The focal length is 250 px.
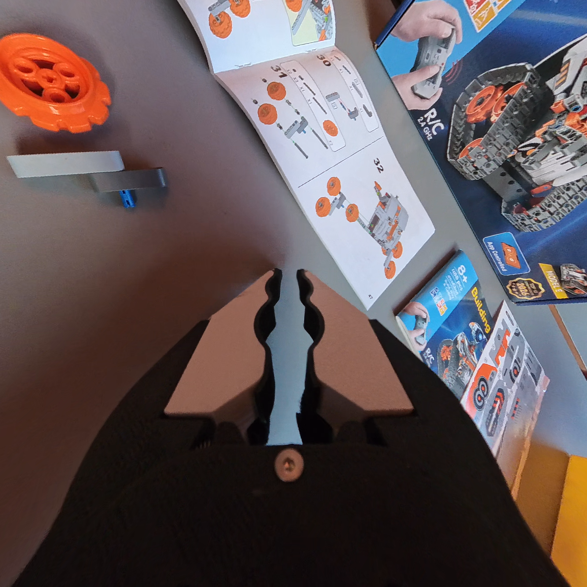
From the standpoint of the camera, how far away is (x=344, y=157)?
0.194 meters

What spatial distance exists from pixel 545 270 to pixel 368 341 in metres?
0.288

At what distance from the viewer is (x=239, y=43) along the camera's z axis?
15.5 centimetres

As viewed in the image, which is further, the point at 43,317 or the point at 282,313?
the point at 282,313

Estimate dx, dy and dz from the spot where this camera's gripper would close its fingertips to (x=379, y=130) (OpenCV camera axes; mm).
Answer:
(78, -131, 66)

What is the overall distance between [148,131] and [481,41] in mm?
251

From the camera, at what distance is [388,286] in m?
0.202

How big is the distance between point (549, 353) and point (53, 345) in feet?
1.645

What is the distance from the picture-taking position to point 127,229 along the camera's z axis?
12.1cm

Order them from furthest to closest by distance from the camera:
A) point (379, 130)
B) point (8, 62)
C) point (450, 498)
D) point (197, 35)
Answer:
point (379, 130) → point (197, 35) → point (8, 62) → point (450, 498)

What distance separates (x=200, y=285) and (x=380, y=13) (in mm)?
329

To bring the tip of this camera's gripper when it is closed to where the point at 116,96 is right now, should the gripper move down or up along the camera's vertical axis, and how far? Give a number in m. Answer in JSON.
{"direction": "up", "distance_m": 0.087}

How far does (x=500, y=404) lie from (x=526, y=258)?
0.502 feet

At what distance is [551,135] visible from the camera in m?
0.193

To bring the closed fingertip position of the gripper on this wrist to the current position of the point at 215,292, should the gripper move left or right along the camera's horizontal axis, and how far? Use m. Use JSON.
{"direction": "left", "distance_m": 0.042}

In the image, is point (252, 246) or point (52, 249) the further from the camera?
point (252, 246)

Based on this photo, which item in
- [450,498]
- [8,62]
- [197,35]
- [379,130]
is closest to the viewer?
[450,498]

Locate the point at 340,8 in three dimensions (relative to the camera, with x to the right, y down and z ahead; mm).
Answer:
(42, -255, 220)

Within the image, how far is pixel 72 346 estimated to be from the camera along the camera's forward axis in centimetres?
10.5

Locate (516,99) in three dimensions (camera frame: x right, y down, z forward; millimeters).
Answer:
(175, -152, 193)

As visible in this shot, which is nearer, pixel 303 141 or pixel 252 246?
pixel 252 246

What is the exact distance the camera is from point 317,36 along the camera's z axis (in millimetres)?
191

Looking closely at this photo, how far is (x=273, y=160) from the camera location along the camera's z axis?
0.162 meters

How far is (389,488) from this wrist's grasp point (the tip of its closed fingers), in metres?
0.119

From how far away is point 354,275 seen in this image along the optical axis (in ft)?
0.612

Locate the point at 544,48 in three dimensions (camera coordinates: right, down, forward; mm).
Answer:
(174, -170, 171)

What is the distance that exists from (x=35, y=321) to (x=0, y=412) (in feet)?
0.115
